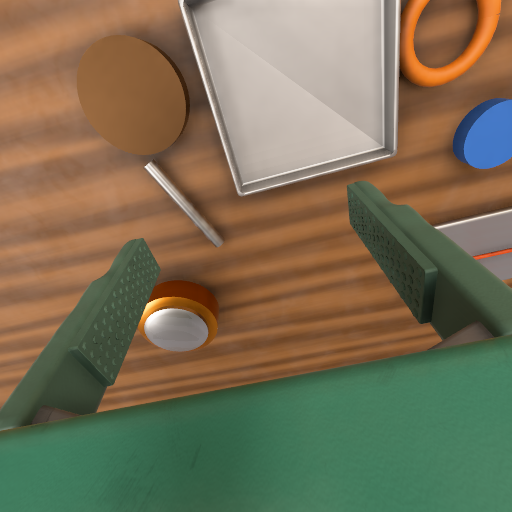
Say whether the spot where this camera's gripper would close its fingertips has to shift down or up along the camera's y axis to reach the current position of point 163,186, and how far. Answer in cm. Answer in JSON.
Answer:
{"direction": "up", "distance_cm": 6.8}

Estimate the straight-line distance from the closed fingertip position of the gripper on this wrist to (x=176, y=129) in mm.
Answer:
195

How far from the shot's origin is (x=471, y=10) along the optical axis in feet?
0.854

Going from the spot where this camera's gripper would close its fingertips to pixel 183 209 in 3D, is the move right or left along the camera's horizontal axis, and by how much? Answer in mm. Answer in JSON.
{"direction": "left", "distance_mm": 84}

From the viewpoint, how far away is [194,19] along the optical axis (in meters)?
0.252

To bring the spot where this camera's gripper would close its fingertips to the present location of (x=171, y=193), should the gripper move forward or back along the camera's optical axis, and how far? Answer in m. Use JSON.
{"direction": "forward", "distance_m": 0.185}

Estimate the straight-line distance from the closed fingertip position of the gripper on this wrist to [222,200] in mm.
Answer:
220

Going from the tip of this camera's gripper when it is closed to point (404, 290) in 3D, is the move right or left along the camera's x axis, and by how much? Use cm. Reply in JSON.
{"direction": "right", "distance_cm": 5.5}

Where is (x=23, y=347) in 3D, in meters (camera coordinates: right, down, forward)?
(-0.407, 0.160, 0.491)

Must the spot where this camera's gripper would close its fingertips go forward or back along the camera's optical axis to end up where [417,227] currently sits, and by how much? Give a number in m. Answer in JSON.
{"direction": "back", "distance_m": 0.054}

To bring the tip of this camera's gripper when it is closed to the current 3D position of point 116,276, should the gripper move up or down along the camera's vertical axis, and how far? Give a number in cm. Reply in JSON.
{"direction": "down", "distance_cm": 2.2}

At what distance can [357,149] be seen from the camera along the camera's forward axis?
320mm

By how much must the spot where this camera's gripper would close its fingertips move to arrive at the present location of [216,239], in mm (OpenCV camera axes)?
(-47, -9, 222)

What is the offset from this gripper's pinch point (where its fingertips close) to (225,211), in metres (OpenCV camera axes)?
(-0.035, -0.044, 0.217)

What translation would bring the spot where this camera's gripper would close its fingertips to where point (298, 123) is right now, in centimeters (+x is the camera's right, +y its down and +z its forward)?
(5.1, -13.0, 15.7)

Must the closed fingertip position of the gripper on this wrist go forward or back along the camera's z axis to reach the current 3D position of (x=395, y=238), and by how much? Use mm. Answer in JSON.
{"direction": "back", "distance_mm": 54}

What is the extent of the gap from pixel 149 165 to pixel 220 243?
125 millimetres

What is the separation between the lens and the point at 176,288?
0.394 m
